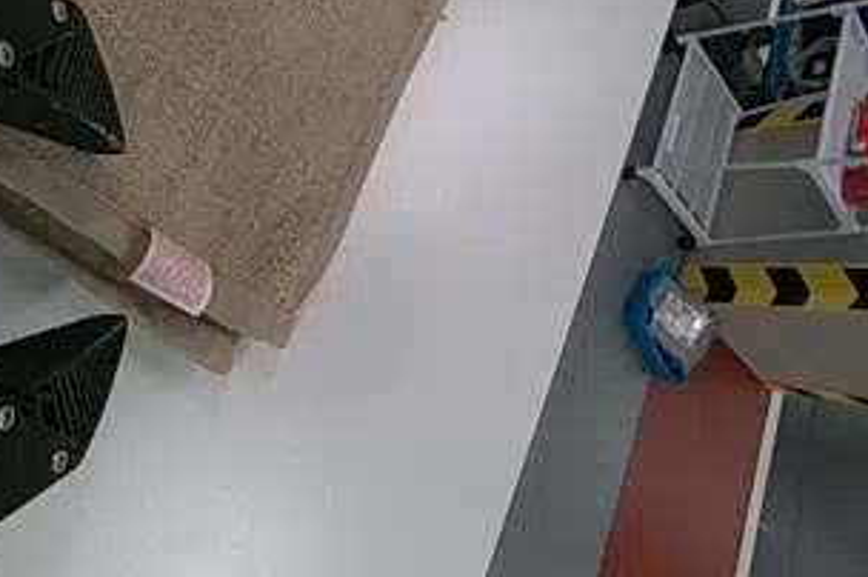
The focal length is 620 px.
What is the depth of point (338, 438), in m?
0.263
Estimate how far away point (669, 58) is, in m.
2.044
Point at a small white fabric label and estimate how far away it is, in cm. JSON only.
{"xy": [172, 272], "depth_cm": 20.2}
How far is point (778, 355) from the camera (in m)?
2.075
